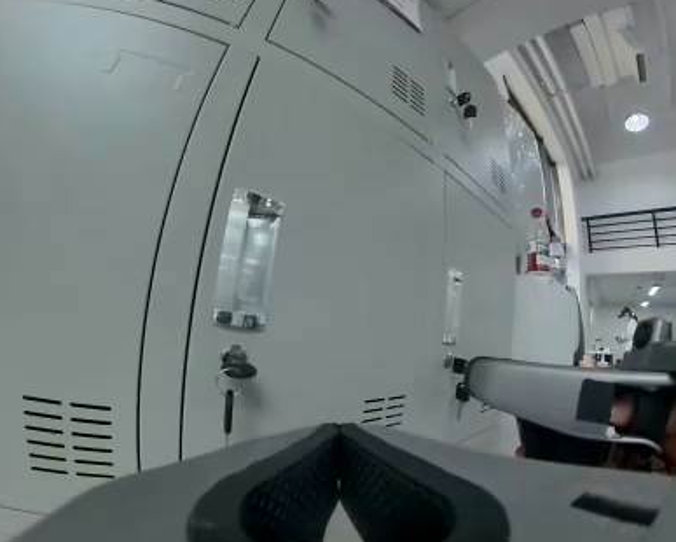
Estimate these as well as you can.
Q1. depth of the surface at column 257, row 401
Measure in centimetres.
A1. 19.2 cm

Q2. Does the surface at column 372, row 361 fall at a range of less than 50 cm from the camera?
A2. yes

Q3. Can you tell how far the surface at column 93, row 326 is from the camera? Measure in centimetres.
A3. 13.3 cm

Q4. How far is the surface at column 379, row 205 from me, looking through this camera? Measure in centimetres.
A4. 28.9 cm

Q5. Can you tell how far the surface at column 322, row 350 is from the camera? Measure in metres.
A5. 0.230 m

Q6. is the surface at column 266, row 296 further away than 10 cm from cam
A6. yes

